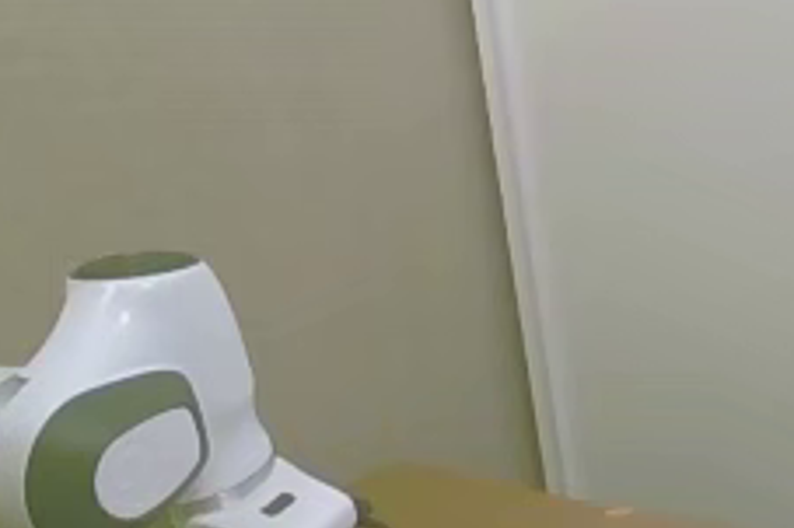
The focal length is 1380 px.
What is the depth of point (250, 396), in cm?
77.3
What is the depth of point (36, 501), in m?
0.650
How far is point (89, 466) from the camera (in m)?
0.657
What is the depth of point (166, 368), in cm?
71.2
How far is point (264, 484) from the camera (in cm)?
78.0
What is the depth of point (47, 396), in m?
0.666
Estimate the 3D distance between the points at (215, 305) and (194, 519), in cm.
11.9
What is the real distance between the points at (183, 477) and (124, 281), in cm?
10.6
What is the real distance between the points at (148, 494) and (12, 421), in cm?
7.4
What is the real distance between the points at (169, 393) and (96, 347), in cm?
4.2
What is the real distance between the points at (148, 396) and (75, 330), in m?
0.053
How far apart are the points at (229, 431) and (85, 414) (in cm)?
10.7
